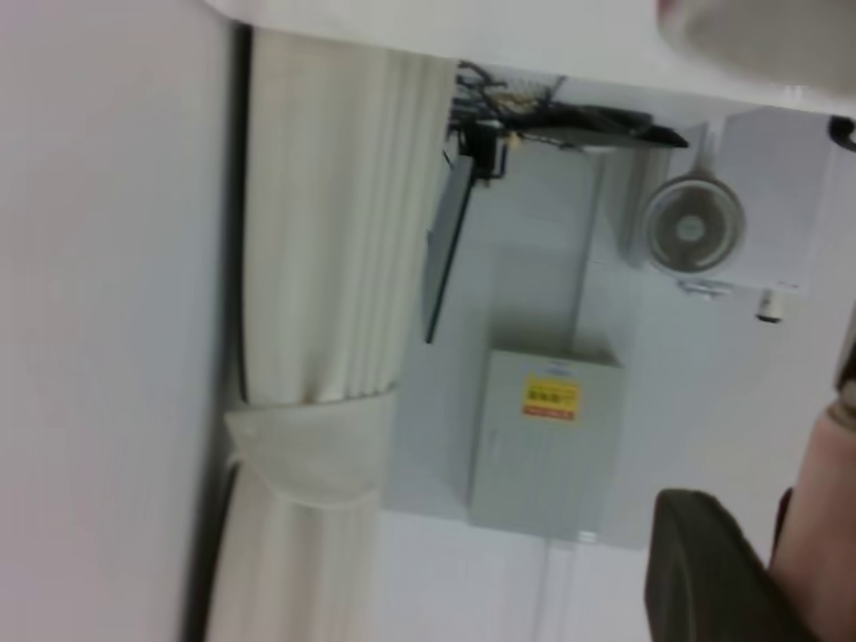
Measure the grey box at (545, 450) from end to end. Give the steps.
Actual span ≈ 76.4 cm
Opposite edges: (533, 534), (559, 357)
Span in the image = √((559 - 533)² + (534 - 357)²) = 179 px
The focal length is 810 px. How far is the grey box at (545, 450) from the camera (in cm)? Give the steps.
Depth = focal length · actual span / span in the image = 810 · 76.4 / 179 = 345.7 cm
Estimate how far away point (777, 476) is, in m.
3.386
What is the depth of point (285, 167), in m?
0.680
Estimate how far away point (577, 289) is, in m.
3.381
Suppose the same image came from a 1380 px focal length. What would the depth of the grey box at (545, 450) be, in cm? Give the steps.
Depth = focal length · actual span / span in the image = 1380 · 76.4 / 179 = 589.0 cm
